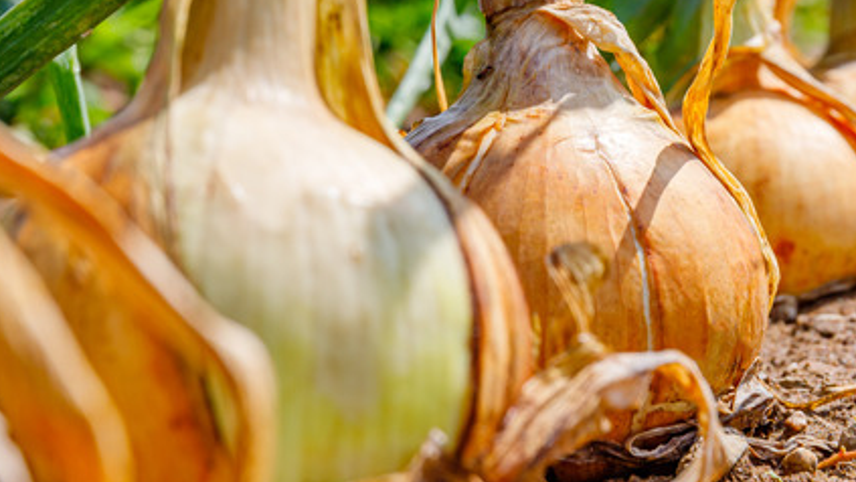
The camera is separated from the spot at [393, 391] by 13.7 in.
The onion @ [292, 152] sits 14.2 in from the camera.
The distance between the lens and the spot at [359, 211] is 14.0 in.
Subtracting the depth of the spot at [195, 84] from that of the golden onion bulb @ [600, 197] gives 2.9 in.
